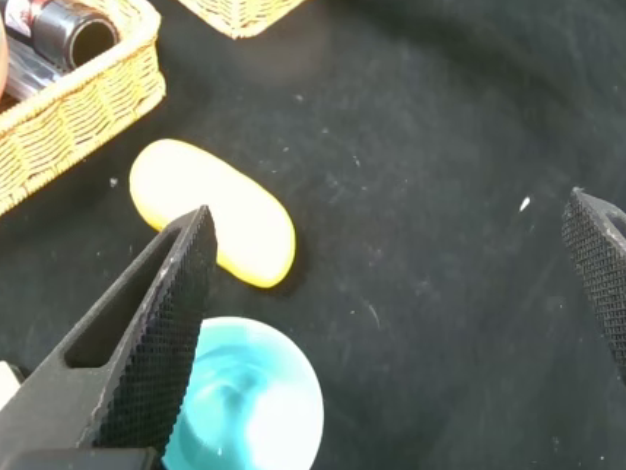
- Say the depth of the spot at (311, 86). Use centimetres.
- 39.7 cm.
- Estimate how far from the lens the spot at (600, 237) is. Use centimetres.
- Estimated at 10.2 cm.
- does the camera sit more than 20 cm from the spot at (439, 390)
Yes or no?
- Yes
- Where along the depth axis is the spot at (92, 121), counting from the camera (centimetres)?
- Roughly 32.2 cm from the viewpoint.
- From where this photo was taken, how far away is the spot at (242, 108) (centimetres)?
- 37.4 cm.
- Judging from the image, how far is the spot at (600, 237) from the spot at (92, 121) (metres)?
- Just about 0.313 m.
